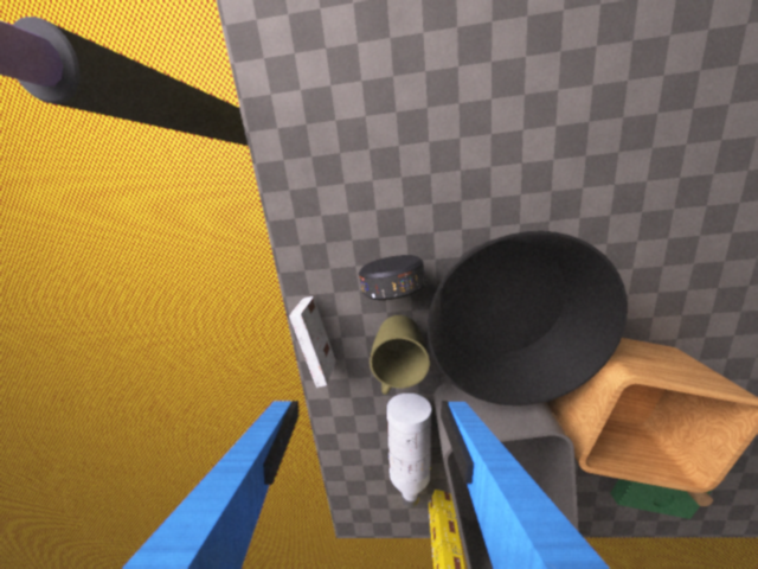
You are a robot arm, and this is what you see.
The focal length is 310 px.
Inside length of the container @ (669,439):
16.2 centimeters
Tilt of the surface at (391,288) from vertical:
89 deg
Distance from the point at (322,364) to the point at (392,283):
17.1 centimeters
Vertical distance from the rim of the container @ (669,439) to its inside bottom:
10.8 centimeters
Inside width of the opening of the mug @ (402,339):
7.3 centimeters
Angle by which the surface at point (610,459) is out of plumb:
0 deg
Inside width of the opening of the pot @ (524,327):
22.0 centimeters
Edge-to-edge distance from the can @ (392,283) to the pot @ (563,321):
1.7 centimeters
